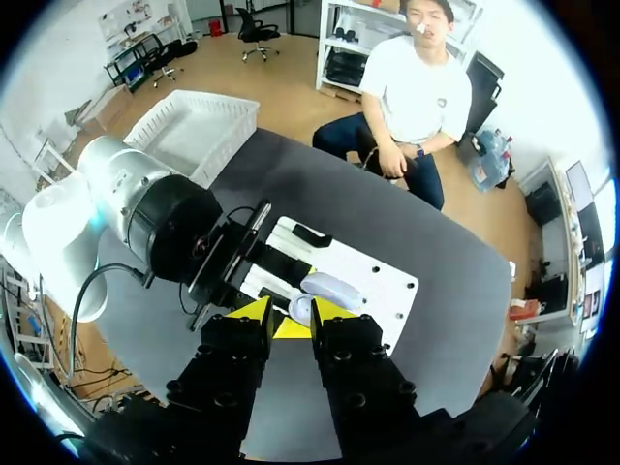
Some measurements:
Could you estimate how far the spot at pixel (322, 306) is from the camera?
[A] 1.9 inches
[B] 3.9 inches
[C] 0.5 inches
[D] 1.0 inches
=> B
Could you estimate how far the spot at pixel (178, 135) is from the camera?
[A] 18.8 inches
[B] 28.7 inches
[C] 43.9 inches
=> A
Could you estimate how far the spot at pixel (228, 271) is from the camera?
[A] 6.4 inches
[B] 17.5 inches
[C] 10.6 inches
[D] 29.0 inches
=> A
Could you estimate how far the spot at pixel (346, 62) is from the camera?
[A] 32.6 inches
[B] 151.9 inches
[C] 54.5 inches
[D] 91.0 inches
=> C
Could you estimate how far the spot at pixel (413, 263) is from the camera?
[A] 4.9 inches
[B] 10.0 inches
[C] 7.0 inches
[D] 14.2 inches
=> D
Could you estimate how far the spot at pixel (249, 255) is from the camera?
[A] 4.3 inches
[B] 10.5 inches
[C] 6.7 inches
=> C
